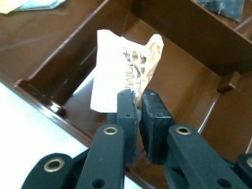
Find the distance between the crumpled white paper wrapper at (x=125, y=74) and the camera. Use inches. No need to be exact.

Estimated at 4 in.

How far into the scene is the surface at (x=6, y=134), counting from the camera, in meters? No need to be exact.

0.13 m, roughly.

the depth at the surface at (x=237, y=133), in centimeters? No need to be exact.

The surface at (x=237, y=133) sits about 12 cm away.

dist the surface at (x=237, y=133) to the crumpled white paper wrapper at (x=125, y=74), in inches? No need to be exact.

Roughly 3 in.

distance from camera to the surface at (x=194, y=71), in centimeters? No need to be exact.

The surface at (x=194, y=71) sits about 17 cm away.

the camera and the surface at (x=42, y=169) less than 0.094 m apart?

yep

